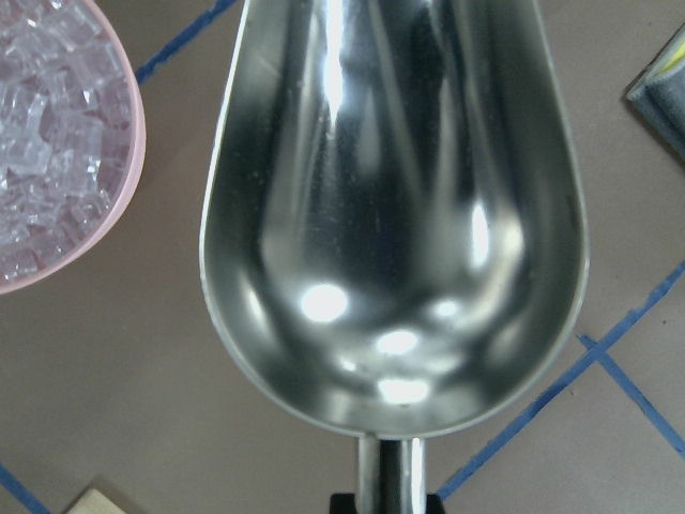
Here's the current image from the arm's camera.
<question>Could you estimate how far the spot at pixel (x=33, y=80) is from the camera (cm)?</question>
<answer>Looks like 30.1 centimetres.</answer>
<question>Is it the case that the spot at pixel (x=191, y=351) is closer to the camera than the spot at pixel (x=386, y=350)? (yes/no)</question>
<answer>no</answer>
<question>Depth check: which is nearer the camera, the spot at pixel (x=530, y=38) or the spot at pixel (x=35, y=133)?</question>
<answer>Should be the spot at pixel (x=530, y=38).</answer>
<question>How far apart, point to point, are the spot at pixel (x=191, y=351) and the spot at pixel (x=2, y=110) (cm)?</question>
<answer>I'd say 20.0 centimetres.</answer>
<question>At what distance from the camera does the spot at pixel (x=82, y=148) appear (cm)?</question>
<answer>Maybe 30.7 centimetres.</answer>
<question>Can you measure the spot at pixel (x=33, y=80) to the spot at pixel (x=386, y=350) (cm)?</question>
<answer>It comes to 29.2 centimetres.</answer>
